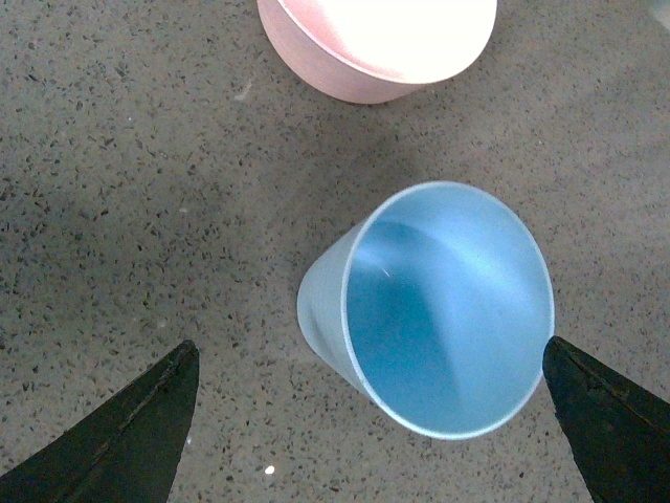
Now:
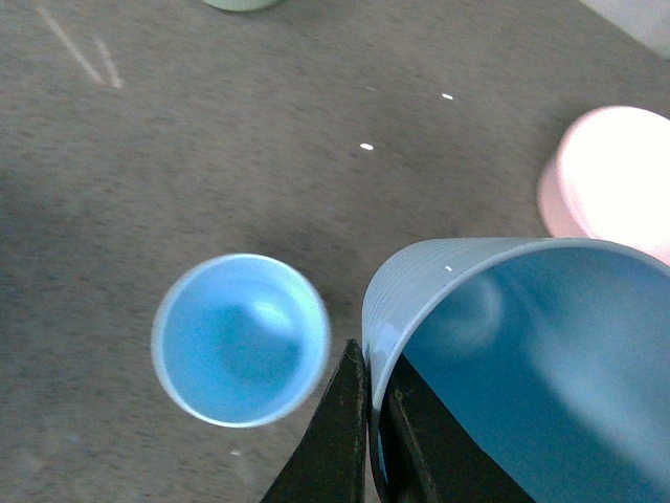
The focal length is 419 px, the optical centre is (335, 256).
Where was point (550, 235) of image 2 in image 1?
[282, 59]
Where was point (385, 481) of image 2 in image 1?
on the gripper
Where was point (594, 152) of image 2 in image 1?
out of view
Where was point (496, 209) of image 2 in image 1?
[190, 22]
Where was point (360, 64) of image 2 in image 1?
out of view
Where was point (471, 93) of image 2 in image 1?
out of view
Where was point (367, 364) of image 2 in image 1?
on the gripper
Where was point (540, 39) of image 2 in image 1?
out of view
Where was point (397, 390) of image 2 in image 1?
on the gripper
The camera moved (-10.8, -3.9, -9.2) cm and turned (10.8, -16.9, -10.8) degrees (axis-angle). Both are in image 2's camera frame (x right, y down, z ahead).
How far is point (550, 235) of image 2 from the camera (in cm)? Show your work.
Match in image 1: (282, 59)
Lens distortion: small
Corrected for the turn = (282, 59) rotated by (-10.8, 16.9, 10.8) degrees = (435, 151)
Shift in x = 435 − 550 = -115 px
Pixels from centre = 435 − 335 = 100 px
Depth = (focal length × move right − pixels from centre × move ahead) / shift = (419 × (-10.8) − 100 × (-9.2)) / (-115) = (-4525.2 − (-920)) / (-115) = -3605.2 / (-115) = 31.3 cm
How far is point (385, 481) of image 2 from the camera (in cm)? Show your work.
Match in image 1: it moves with the camera, so can't triangulate
Depth by eye ≈ 8.6 cm
